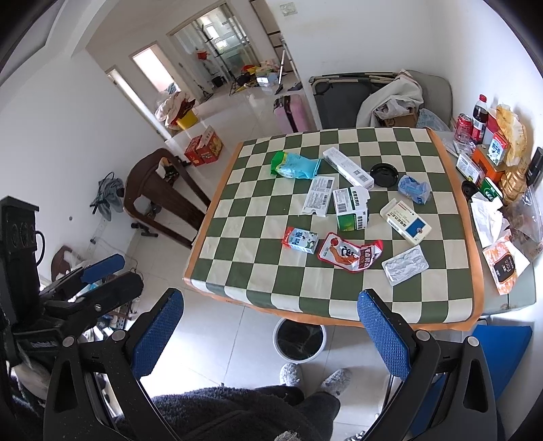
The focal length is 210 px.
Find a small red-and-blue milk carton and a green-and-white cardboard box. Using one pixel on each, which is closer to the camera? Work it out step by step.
Small red-and-blue milk carton: pixel (301, 240), depth ~ 53.1 cm
Green-and-white cardboard box: pixel (351, 209), depth ~ 45.8 cm
Depths: 45.8 < 53.1
Closer: green-and-white cardboard box
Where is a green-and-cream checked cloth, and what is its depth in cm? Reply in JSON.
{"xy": [441, 287], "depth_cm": 35.1}
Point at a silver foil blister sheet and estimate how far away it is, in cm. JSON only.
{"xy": [404, 264], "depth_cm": 41.7}
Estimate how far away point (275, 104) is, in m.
1.519
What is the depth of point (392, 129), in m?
0.636
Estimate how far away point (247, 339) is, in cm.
117.3
